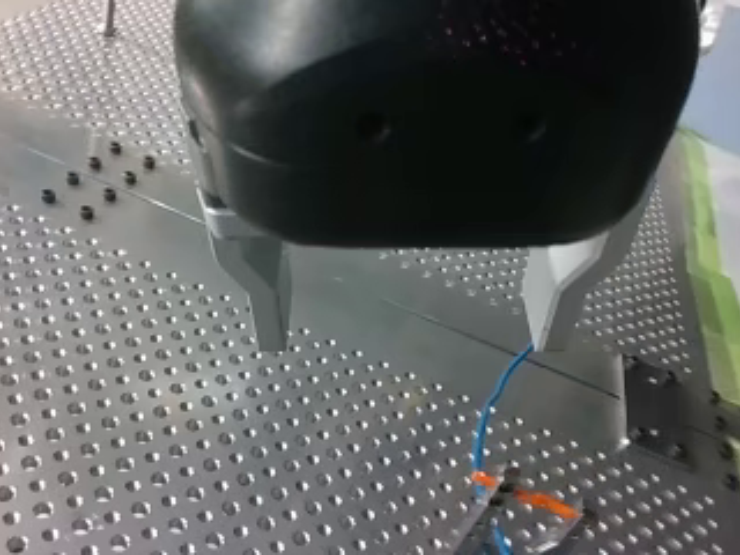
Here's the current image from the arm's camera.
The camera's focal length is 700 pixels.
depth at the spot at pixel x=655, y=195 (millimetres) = 858
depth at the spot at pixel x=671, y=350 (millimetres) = 608
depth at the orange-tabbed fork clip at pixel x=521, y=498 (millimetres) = 429
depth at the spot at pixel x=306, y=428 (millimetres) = 417
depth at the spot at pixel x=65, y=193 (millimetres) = 516
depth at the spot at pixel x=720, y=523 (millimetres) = 465
